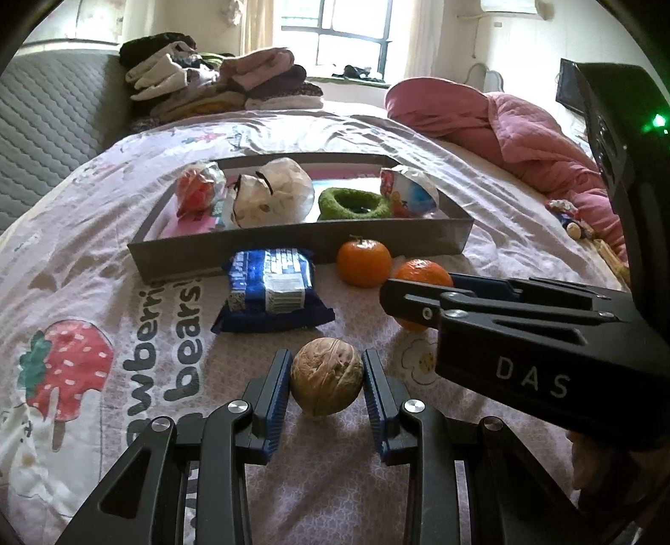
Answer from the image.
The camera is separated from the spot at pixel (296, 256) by 174 mm.
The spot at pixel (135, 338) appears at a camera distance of 131 mm.
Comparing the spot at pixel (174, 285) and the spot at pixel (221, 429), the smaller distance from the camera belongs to the spot at pixel (221, 429).
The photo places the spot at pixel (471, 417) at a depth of 116 mm.
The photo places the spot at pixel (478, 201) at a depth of 329 mm.
